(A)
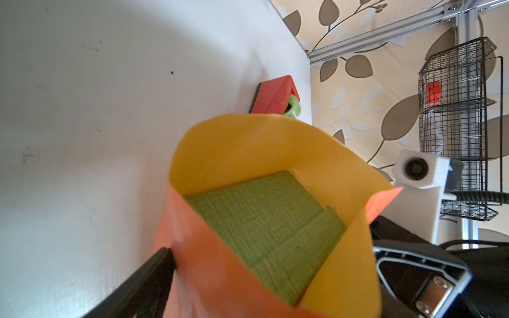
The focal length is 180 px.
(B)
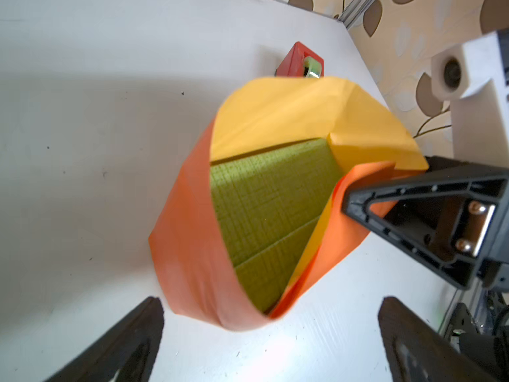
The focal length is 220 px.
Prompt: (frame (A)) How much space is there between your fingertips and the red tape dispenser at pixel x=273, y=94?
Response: around 10.4in

